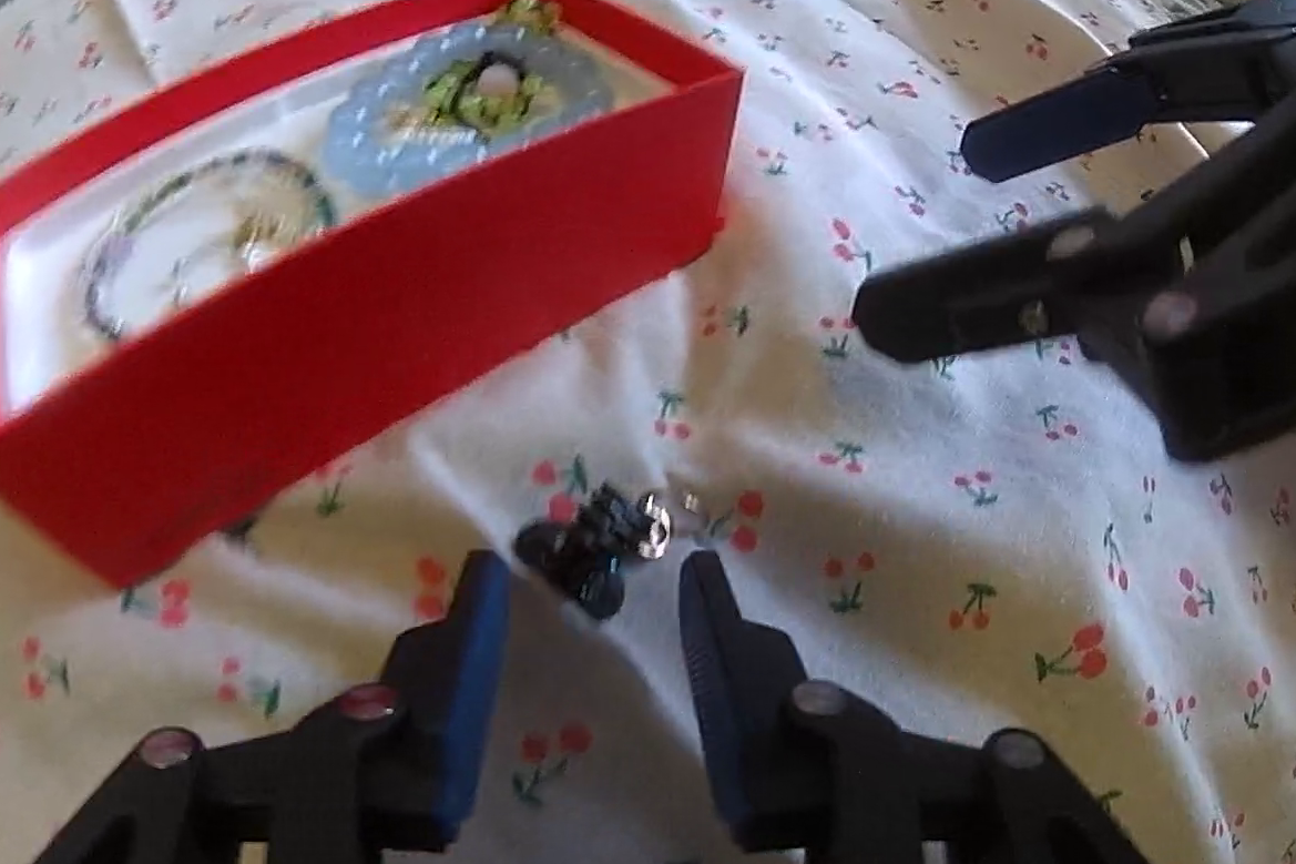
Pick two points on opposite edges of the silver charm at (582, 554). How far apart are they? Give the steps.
True size ~ 2.4 cm
Opposite edges: (554, 589), (629, 496)
Size in the image = sqrt((629 - 554)**2 + (589 - 496)**2) = 119 px
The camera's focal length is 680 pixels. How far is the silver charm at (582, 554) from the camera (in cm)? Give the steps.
Depth = focal length * true size / size in the image = 680 * 2.4 / 119 = 13.7 cm
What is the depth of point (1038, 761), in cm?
6.0
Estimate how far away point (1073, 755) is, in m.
0.109
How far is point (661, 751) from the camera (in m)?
0.118
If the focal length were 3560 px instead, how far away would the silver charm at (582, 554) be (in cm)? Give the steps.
Depth = focal length * true size / size in the image = 3560 * 2.4 / 119 = 71.8 cm
